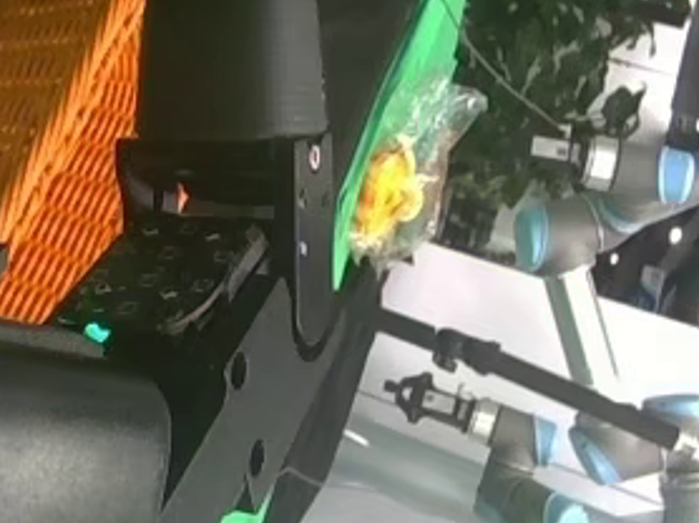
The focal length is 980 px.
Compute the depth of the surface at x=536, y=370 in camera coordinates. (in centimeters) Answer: Somewhere near 100.7 cm.
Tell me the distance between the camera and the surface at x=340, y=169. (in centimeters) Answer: It's 110.2 cm away.
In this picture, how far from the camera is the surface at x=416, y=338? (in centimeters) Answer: Maybe 99.4 cm.
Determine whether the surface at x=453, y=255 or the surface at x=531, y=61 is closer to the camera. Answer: The surface at x=453, y=255 is the nearer one.
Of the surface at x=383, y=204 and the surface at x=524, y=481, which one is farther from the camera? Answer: The surface at x=524, y=481.
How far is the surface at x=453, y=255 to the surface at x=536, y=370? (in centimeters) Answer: Straight line: 114.8 cm.
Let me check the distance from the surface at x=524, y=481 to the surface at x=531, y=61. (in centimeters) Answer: I get 317.8 cm.
